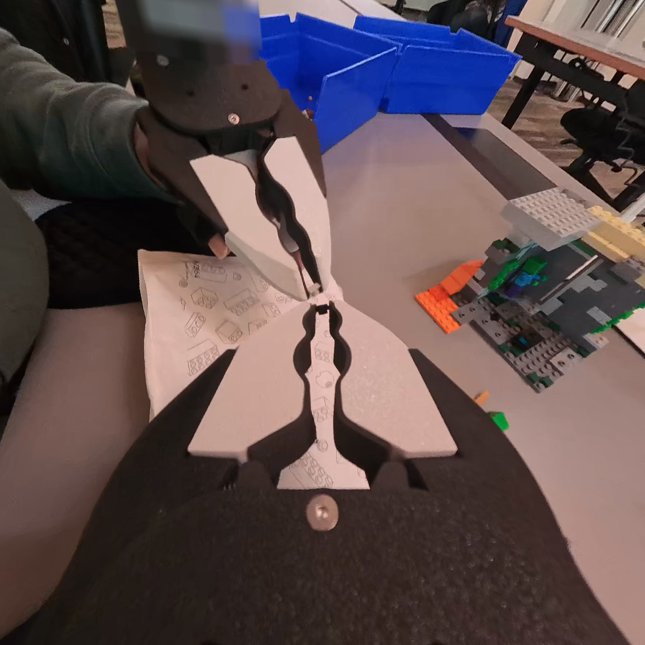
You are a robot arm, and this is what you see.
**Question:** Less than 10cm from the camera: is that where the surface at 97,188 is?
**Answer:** No.

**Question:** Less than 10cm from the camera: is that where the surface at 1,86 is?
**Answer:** No.

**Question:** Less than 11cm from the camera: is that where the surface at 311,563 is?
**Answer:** Yes.

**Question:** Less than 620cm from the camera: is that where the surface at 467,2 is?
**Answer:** Yes.

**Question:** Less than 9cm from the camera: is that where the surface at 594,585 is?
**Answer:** No.

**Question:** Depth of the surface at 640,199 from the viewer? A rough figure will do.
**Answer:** Estimated at 13in.

